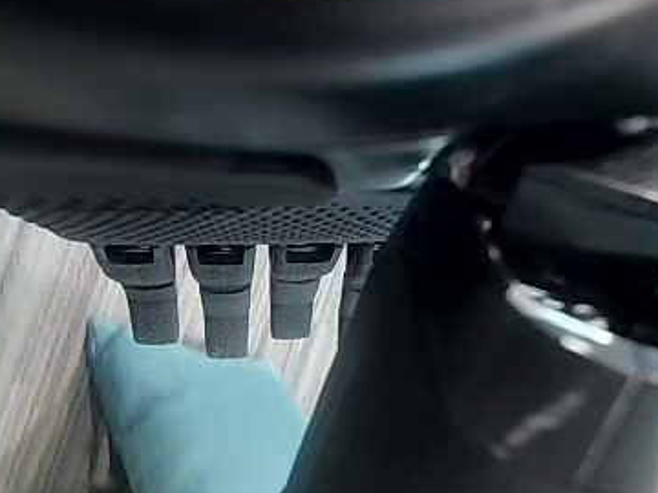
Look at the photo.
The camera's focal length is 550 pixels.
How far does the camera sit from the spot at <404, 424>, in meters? ~0.060 meters
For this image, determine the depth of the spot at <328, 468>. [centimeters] ~7.1 centimeters
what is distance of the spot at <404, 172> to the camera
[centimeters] ~7.0 centimeters
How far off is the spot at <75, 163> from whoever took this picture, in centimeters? ~6.5 centimeters
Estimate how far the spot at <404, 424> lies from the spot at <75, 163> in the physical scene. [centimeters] ~4.9 centimeters
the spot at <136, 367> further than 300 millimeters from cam Yes
